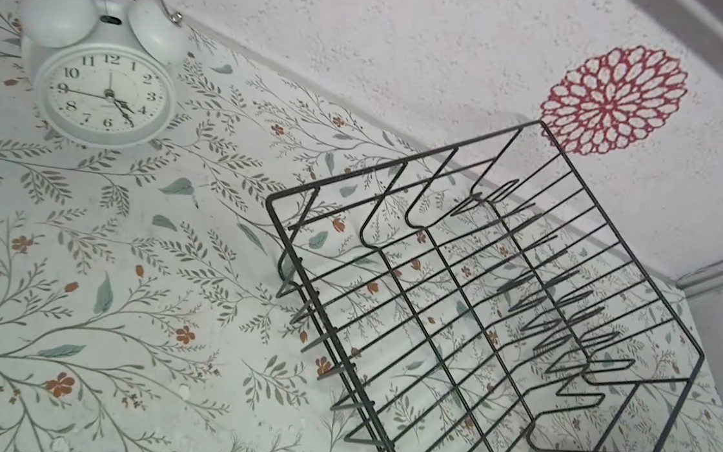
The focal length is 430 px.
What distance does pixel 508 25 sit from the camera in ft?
1.63

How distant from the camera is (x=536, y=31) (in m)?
0.50

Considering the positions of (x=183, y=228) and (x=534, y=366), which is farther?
(x=534, y=366)

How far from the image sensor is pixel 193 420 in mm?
322

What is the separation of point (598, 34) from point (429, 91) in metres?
0.20

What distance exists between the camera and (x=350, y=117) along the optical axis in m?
0.56

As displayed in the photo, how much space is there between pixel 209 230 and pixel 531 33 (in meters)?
0.41

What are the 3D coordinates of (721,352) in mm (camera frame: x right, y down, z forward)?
(652, 217, 816)

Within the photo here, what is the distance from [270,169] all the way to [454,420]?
1.006 feet

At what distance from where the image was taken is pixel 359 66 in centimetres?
54.6

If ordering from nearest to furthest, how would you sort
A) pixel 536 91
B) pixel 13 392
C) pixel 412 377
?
1. pixel 13 392
2. pixel 412 377
3. pixel 536 91

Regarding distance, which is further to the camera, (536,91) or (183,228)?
(536,91)

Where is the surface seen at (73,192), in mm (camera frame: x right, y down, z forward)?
(-240, -26, 351)

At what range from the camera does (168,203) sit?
38.8cm

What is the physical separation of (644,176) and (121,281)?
0.71 meters

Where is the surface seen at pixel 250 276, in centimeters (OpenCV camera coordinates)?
(-10.4, 4.4, 39.6)

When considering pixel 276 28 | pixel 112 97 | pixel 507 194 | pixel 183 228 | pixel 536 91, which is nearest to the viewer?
pixel 112 97

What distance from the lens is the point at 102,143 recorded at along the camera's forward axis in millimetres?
356

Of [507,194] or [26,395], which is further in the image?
[507,194]

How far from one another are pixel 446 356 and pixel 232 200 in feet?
0.87

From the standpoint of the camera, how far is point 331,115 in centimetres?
54.6

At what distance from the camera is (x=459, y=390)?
0.44 meters

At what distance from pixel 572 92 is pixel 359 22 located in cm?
28.5
